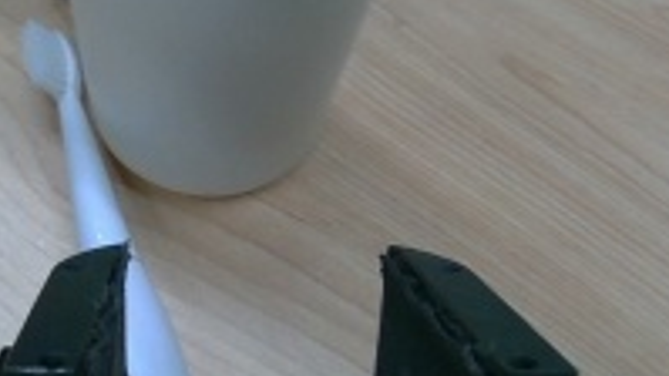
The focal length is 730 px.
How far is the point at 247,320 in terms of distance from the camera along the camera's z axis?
19.4 cm

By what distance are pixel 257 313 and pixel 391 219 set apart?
0.163ft

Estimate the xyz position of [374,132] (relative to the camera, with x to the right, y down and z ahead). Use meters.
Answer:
(0.011, -0.017, 0.233)

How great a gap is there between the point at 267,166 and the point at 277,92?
0.035m

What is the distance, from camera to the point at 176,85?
164 millimetres

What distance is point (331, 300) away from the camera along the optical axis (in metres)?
0.202

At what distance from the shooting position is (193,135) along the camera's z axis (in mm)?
181

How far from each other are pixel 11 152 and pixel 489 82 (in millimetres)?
152

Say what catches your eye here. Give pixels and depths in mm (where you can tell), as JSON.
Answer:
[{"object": "white mug", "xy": [223, 8], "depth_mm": 140}, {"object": "white toothbrush", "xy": [132, 360]}]

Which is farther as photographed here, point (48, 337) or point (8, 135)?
point (8, 135)

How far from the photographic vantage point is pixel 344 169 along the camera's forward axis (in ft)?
0.735

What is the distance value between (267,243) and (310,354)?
1.34 inches

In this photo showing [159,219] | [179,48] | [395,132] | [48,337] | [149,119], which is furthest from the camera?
[395,132]

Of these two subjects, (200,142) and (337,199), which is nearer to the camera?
(200,142)

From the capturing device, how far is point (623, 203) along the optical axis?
0.237 meters

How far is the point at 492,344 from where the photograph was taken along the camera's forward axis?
7.9 cm

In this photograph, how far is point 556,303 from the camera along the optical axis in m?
0.216

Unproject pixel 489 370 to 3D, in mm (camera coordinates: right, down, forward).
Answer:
(15, 19, 76)
